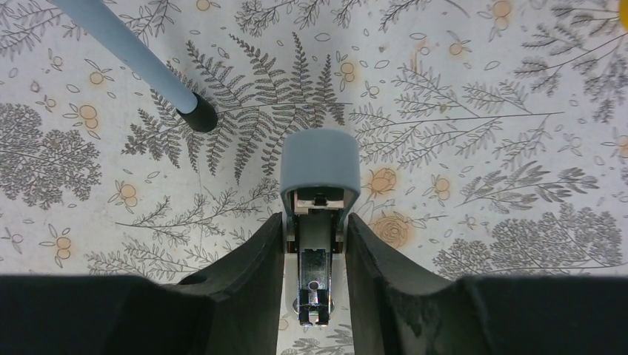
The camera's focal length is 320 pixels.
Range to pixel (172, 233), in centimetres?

Approximately 23.2 cm.

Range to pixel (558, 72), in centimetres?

Approximately 23.1 cm.

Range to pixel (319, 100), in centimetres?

Approximately 22.5 cm.

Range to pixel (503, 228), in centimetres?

Approximately 24.3 cm.

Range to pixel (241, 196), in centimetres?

Approximately 23.1 cm.

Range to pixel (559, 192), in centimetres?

Approximately 24.2 cm.

